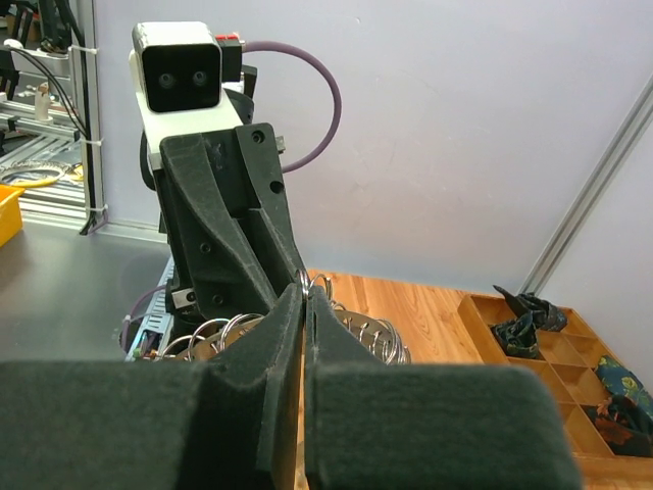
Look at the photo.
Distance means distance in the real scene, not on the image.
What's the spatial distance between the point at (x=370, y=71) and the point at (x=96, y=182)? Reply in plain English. Straight-line distance, the point at (x=370, y=71) to the point at (x=96, y=182): 22.0 in.
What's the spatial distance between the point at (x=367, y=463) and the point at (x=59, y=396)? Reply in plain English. Straight-line distance, the point at (x=367, y=463) to the point at (x=59, y=396): 1.0 in.
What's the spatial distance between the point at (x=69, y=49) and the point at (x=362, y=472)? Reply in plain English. Straight-line distance, the point at (x=69, y=49) to the point at (x=362, y=472): 31.7 in.
